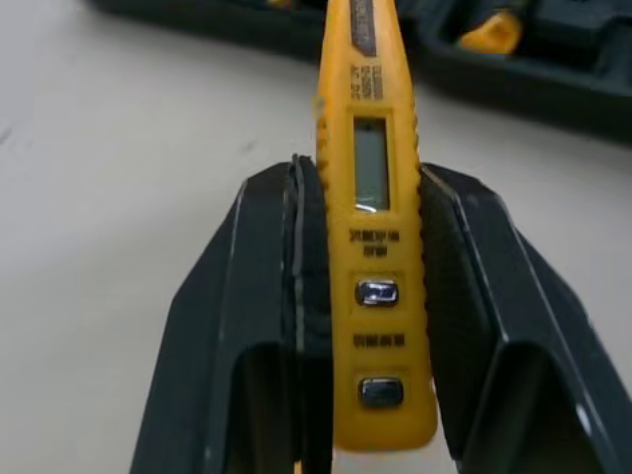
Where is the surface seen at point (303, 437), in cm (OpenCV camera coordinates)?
(-0.2, 2.4, 6.6)

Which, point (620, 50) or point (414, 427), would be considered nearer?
point (414, 427)

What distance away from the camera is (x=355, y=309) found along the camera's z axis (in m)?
0.078

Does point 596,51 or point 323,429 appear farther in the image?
point 596,51

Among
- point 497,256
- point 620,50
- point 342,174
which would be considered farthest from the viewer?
point 620,50

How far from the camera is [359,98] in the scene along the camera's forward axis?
9.3 cm

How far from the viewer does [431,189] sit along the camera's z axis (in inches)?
3.21

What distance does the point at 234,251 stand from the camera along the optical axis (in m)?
0.067

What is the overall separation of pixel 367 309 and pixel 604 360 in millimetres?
32

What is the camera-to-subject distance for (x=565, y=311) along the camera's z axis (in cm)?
6.0

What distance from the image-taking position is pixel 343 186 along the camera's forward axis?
85 mm

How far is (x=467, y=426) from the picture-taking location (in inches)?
2.56

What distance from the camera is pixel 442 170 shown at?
8.9 cm

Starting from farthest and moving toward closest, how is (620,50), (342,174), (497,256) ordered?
(620,50) > (342,174) > (497,256)

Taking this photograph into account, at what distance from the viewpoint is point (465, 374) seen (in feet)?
0.210

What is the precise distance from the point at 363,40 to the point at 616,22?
0.507 feet

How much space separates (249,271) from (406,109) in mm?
47

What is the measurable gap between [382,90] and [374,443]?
0.193 ft

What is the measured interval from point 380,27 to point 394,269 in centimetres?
5.0

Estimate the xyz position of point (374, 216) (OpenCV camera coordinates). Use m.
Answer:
(0.009, -0.003, 0.083)

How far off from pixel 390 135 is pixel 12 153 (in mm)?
252

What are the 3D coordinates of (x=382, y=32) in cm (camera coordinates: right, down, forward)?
(1.3, -4.0, 10.0)

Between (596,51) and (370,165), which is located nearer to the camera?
(370,165)
